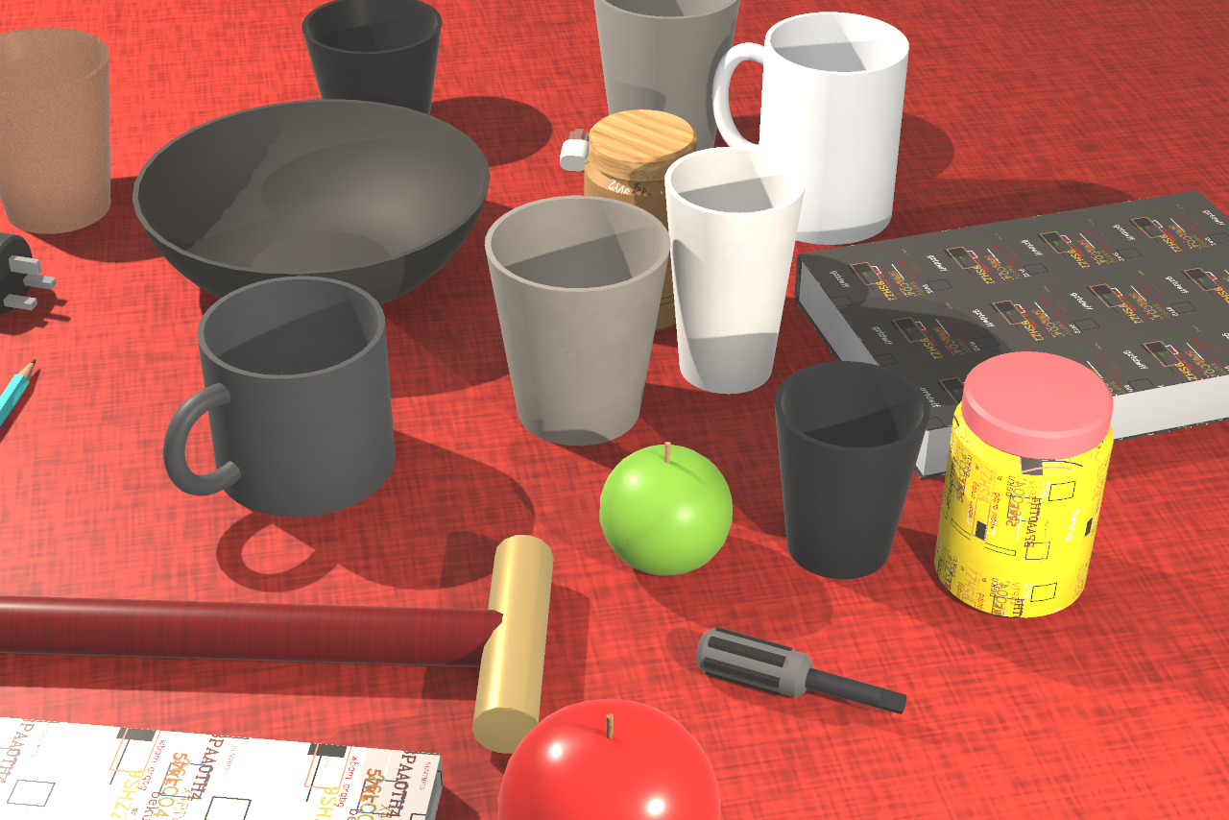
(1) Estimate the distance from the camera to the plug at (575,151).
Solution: It's roughly 120.8 centimetres from the lens.
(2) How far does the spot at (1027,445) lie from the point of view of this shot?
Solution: It's 81.9 centimetres away.
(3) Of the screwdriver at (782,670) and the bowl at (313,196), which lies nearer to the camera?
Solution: The screwdriver sits closer.
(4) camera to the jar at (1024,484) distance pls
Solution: Roughly 82.8 centimetres.
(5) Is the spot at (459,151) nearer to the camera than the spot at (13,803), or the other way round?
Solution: Pretty sure it's the spot at (13,803).
